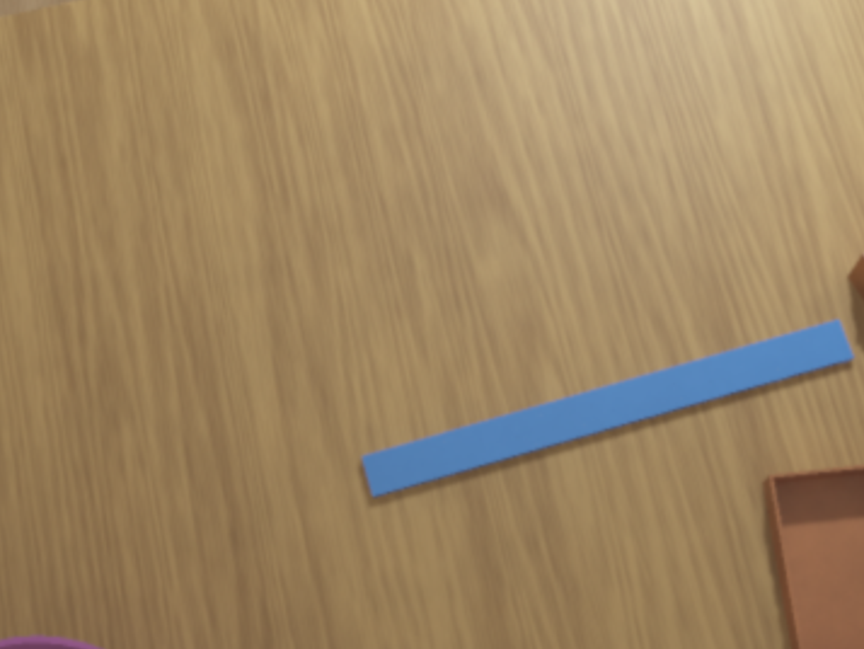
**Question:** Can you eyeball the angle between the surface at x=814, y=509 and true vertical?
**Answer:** 90°

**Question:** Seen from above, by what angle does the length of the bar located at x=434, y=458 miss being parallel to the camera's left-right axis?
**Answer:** 16°

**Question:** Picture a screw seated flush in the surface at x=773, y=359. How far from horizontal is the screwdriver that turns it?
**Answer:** 90°

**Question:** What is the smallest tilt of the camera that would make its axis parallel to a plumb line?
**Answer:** 20°

